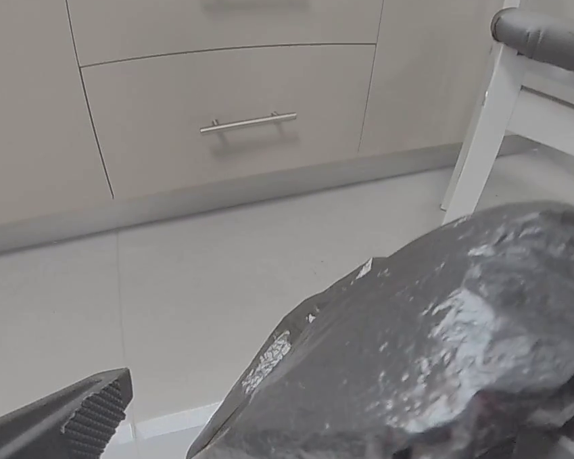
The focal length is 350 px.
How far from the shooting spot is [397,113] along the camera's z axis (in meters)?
0.638

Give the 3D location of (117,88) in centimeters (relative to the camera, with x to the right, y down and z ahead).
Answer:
(-23.2, -18.9, 42.6)

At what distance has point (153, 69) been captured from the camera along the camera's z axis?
1.404 feet

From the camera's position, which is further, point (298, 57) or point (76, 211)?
point (76, 211)

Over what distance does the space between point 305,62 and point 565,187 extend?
2.888ft

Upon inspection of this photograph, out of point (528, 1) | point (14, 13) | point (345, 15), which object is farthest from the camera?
point (528, 1)

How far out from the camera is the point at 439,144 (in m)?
0.743

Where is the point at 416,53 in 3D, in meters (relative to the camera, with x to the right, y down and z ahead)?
(0.234, -0.313, 0.561)

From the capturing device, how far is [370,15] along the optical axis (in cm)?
48.4

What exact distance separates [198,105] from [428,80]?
0.437m

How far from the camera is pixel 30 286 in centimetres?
52.5

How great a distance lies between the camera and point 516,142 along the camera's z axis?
37.77 inches

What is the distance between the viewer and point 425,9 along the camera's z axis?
50.5cm

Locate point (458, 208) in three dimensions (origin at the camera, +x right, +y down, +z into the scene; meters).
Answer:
(0.177, -0.020, 0.341)

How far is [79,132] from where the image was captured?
1.454 feet

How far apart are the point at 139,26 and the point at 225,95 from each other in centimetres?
15.8

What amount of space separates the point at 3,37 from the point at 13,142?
14.8 centimetres

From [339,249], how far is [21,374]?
22.00 inches

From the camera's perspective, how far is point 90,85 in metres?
0.408

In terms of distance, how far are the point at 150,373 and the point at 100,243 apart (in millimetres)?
291

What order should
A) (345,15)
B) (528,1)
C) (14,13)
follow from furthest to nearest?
1. (528,1)
2. (345,15)
3. (14,13)

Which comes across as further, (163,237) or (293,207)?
(293,207)

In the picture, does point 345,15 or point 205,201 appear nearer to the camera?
point 345,15
